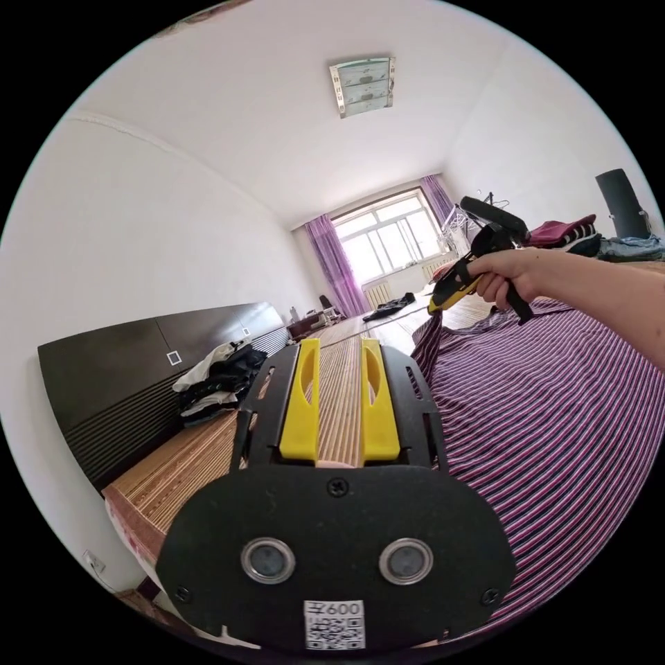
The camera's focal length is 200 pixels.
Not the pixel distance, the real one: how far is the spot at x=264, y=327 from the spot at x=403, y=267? Between the spot at x=264, y=327 and the spot at x=403, y=267, the distance is 4.13 metres.
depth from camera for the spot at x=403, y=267 The estimated depth of the spot at x=403, y=267 from the camera is 4.86 metres.
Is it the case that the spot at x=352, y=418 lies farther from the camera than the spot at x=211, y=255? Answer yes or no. No
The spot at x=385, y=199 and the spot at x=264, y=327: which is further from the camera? As for the spot at x=385, y=199 and the spot at x=264, y=327, the farther away is the spot at x=385, y=199.
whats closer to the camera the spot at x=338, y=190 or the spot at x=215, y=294 Of the spot at x=338, y=190 and the spot at x=215, y=294, the lower depth value goes to the spot at x=215, y=294.
